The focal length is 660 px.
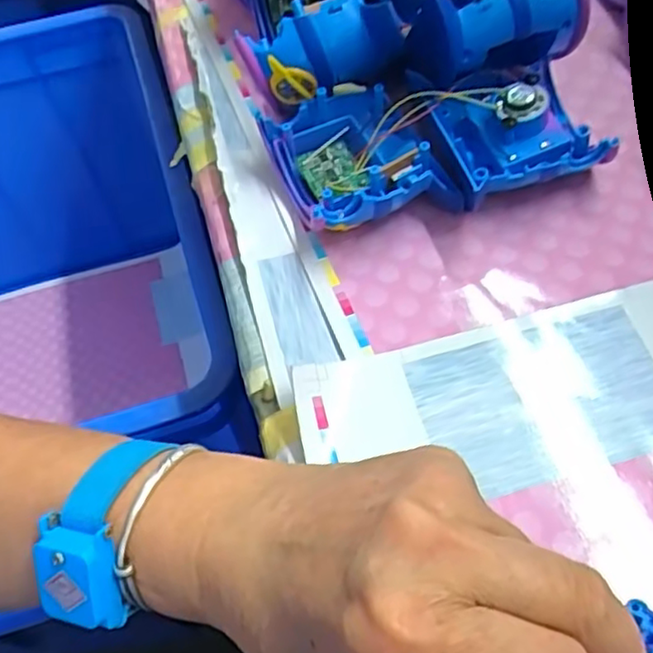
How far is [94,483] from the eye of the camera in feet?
0.785

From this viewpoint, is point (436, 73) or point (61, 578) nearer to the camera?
point (61, 578)

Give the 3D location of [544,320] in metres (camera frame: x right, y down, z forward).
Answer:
(0.102, -0.003, 0.308)

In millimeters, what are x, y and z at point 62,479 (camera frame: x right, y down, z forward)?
(-98, 56, 243)

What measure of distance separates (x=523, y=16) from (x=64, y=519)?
0.311m

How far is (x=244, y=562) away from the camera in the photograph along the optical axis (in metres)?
0.206

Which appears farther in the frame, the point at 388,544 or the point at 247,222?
the point at 247,222

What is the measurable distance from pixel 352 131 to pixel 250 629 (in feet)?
0.837

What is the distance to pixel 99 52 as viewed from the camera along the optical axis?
681 mm

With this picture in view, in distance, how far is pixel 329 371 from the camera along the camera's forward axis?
0.971 feet

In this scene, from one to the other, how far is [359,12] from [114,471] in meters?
0.252

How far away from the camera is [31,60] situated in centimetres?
66.7

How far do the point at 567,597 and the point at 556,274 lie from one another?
18.8cm

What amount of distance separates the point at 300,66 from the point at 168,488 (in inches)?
8.83

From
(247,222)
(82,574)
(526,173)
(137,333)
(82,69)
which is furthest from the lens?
(137,333)

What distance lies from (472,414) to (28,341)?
745mm

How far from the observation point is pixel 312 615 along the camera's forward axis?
17.5 centimetres

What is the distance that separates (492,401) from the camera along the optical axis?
11.43 inches

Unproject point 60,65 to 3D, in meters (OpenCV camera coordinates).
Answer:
(-0.276, -0.271, 0.682)

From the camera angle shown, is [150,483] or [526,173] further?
[526,173]

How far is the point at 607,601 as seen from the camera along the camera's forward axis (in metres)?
0.175

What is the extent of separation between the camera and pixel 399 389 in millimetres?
296

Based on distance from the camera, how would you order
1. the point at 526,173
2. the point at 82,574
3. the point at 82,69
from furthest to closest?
1. the point at 82,69
2. the point at 526,173
3. the point at 82,574
